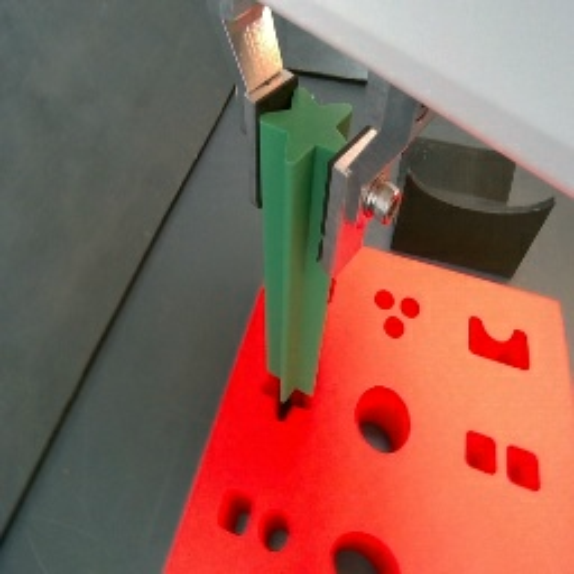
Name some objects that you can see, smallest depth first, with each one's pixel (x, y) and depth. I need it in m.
1. red board with holes: [436, 436]; 0.230 m
2. black curved block: [465, 229]; 0.329 m

